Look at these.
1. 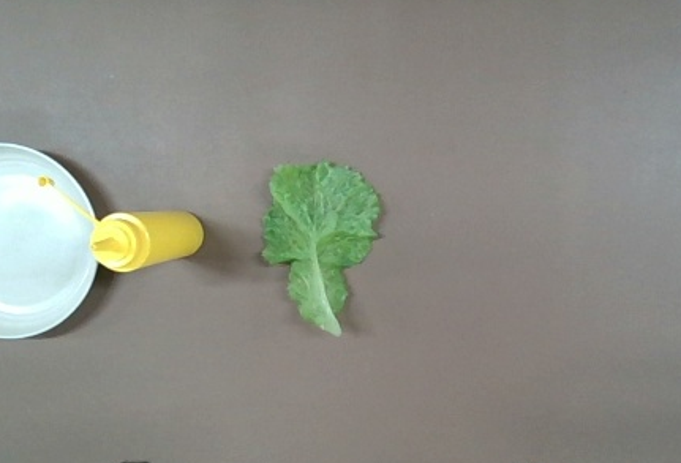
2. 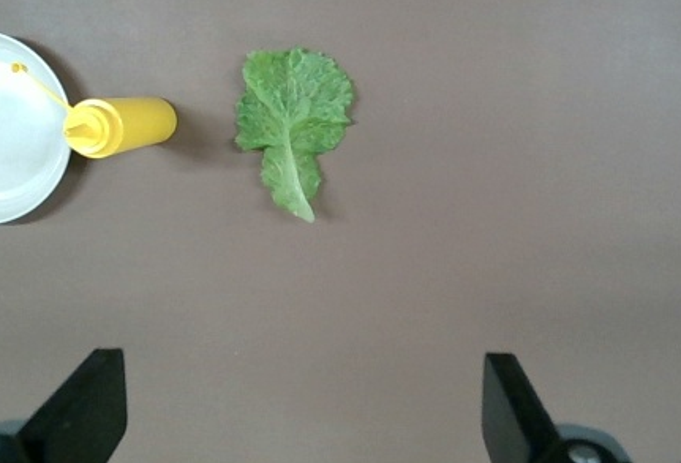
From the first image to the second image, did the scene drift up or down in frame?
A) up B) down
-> A
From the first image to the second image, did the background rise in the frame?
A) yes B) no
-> A
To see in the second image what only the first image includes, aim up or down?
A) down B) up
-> B
